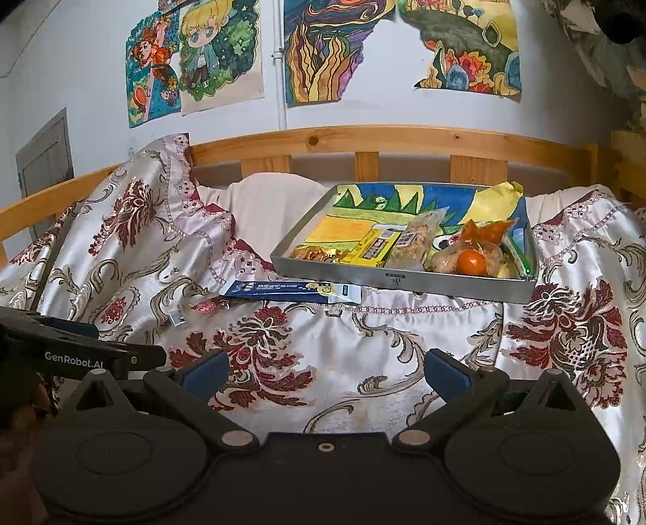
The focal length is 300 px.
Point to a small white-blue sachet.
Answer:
[177, 317]

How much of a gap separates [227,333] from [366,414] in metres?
0.190

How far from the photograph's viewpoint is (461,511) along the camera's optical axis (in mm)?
35

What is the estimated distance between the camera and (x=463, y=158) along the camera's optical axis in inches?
19.50

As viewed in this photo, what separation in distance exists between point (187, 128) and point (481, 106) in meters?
0.721

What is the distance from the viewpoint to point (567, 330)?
0.716 feet

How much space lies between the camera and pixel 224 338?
1.026ft

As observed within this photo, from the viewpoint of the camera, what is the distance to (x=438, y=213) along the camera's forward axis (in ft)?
1.324

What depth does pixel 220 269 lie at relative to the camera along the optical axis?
445 millimetres

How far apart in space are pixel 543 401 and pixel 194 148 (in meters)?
0.774

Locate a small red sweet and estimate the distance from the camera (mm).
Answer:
(204, 306), 343 mm

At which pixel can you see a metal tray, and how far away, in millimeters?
[400, 279], 343 millimeters

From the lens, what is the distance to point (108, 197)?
0.427 metres

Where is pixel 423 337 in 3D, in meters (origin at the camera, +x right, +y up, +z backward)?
(0.095, -0.058, -0.281)

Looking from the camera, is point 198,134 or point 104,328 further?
point 198,134

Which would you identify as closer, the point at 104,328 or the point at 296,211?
the point at 104,328

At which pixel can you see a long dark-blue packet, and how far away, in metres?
[291, 290], 0.362 metres

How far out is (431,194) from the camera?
498mm

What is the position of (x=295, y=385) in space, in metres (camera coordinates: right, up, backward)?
(-0.027, -0.094, -0.254)

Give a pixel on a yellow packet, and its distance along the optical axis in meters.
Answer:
(374, 246), 0.395 meters

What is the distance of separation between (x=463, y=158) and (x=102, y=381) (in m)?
0.595

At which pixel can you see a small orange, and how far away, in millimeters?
[471, 261], 298 millimeters

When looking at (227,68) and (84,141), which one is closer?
(227,68)
